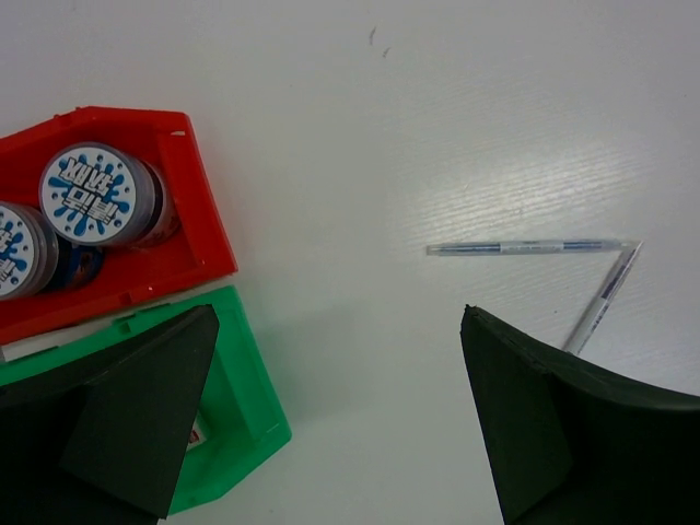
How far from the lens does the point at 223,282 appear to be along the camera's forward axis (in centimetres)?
33.3

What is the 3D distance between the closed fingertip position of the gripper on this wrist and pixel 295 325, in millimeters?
190

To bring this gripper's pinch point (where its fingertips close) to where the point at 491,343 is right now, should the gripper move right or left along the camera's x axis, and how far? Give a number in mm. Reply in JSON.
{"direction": "right", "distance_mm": 44}

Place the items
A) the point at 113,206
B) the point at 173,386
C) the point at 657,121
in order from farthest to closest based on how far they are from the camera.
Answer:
the point at 657,121 > the point at 113,206 > the point at 173,386

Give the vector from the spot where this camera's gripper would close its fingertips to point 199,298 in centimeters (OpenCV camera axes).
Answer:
(-9.5, 0.5, 13.3)

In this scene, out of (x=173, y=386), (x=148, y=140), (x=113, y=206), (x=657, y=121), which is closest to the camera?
(x=173, y=386)

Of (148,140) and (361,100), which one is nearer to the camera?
(148,140)

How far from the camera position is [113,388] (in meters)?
0.09

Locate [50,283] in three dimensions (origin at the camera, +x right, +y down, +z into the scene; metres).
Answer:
(-0.201, 0.014, 0.282)

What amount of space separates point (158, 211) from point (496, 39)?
0.28 metres

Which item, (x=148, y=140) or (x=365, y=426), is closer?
(x=148, y=140)

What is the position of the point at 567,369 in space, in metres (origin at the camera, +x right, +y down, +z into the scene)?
(0.044, 0.022, 0.088)

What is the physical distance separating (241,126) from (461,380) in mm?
260

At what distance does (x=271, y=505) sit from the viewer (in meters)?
0.34

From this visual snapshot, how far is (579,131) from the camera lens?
0.33m

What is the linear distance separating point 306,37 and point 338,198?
0.13 meters

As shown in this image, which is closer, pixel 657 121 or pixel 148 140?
pixel 148 140

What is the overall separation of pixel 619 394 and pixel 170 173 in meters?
0.28

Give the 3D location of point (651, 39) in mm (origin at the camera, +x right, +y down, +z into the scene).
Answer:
(227, -170, 325)

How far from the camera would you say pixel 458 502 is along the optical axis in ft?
1.09

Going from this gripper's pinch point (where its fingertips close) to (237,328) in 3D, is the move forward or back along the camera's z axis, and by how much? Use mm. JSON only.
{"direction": "forward", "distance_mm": 146}

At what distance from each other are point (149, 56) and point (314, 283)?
0.22 m

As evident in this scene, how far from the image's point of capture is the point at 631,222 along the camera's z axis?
1.075 ft

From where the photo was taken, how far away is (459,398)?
33.2 cm

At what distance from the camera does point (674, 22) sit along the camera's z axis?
1.064 ft

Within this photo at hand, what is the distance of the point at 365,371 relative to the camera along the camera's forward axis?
333mm

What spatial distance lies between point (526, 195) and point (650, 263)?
0.11 meters
